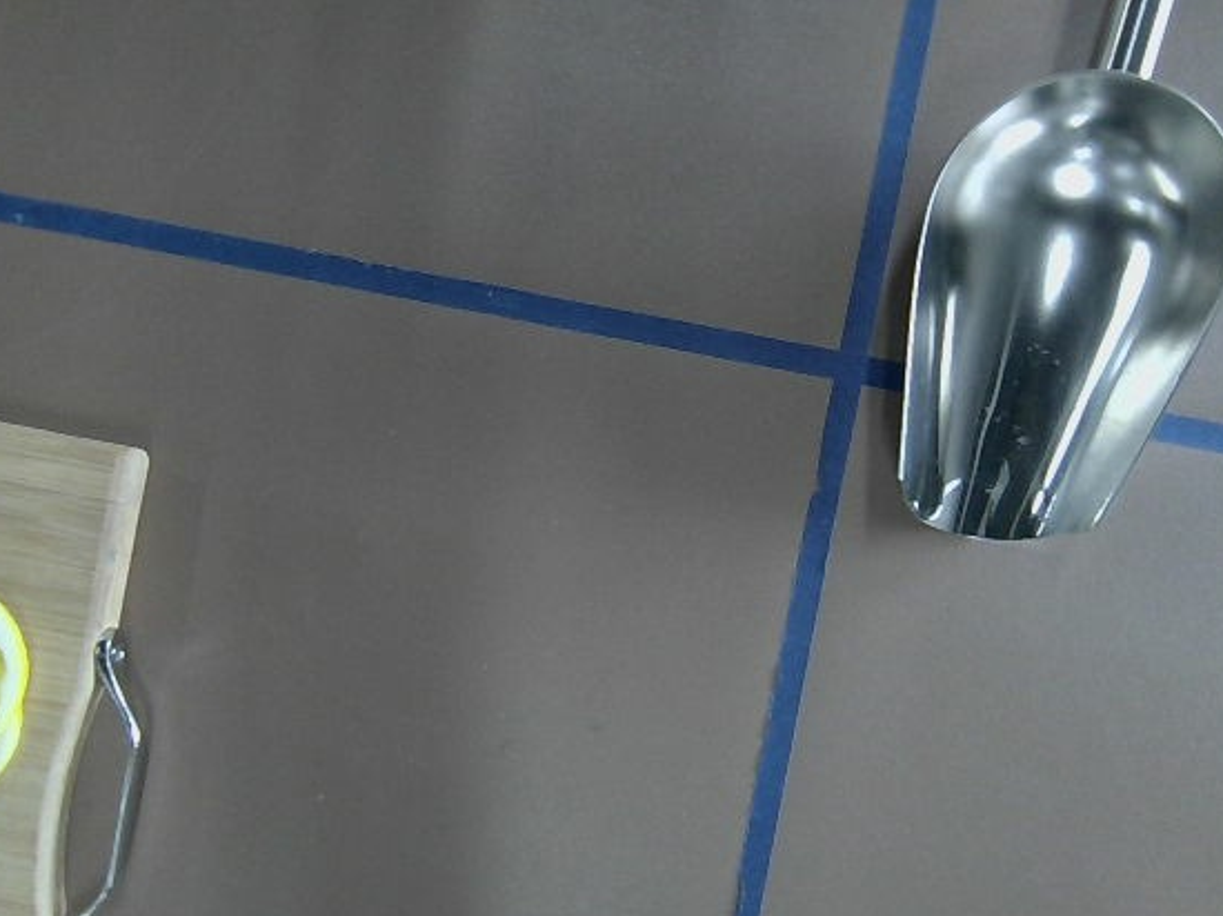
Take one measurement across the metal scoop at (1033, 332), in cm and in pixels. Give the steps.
Physical size ≈ 14.9 cm
Edge pixels: (936, 527), (1157, 85)
Size in the image = √((1157 - 936)² + (527 - 85)²) = 494 px
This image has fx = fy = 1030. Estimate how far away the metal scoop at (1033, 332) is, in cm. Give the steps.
Distance = focal length · physical size / size in the image = 1030 · 14.9 / 494 = 31.1 cm
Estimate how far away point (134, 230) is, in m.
0.351
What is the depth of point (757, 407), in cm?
35.5
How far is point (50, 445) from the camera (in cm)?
33.8
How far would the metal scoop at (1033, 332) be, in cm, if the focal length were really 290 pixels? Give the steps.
Distance = focal length · physical size / size in the image = 290 · 14.9 / 494 = 8.7 cm
